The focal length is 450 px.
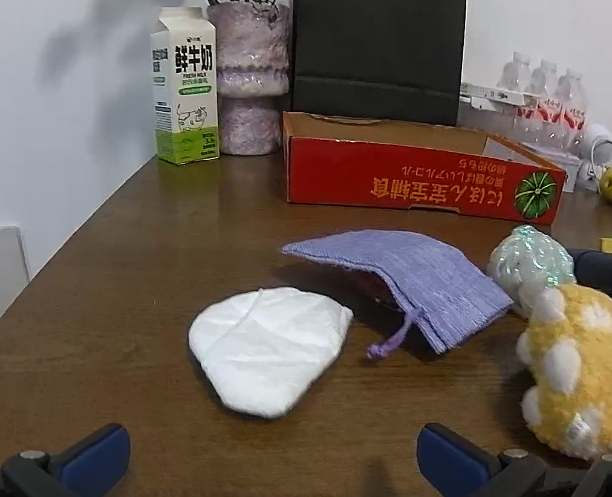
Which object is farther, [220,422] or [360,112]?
[360,112]

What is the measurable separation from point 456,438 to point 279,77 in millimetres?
621

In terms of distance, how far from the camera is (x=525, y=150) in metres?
0.570

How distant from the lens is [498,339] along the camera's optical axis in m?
0.269

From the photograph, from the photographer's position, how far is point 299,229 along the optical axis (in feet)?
1.362

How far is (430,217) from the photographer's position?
47.3 cm

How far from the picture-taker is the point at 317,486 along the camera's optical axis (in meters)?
0.165

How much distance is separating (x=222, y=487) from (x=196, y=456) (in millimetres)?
20

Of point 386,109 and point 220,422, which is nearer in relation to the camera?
point 220,422

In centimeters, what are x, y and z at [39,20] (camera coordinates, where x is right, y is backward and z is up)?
(-48.3, -66.3, 45.5)

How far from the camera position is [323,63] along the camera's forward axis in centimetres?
64.2

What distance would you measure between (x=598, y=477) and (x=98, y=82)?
0.865m

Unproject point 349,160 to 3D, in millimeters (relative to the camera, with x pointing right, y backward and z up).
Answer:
(45, -457, 91)

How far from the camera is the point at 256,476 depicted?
0.167m

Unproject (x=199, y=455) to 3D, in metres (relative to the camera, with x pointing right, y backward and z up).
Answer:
(-0.046, -0.175, -0.088)

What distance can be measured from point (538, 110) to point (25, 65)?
95.7 cm

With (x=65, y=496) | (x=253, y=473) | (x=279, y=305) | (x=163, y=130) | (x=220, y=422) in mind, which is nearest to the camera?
(x=65, y=496)

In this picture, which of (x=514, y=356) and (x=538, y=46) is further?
(x=538, y=46)

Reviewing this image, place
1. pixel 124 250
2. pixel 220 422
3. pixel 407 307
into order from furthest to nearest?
1. pixel 124 250
2. pixel 407 307
3. pixel 220 422

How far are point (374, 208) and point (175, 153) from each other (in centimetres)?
31.0

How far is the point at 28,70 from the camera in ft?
2.296

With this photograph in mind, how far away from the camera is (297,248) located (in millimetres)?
299

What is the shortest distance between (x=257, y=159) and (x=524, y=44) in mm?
560
